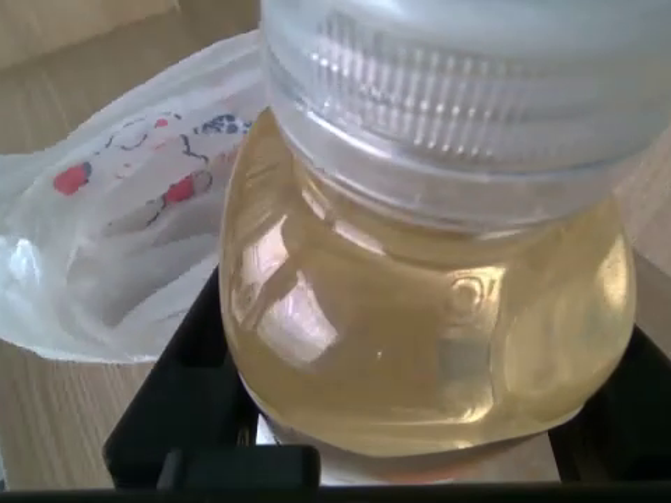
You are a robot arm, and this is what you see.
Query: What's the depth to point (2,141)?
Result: About 475 millimeters from the camera.
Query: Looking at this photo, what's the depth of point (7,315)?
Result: It's about 282 millimeters away.
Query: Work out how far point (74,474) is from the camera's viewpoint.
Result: Roughly 284 millimeters from the viewpoint.
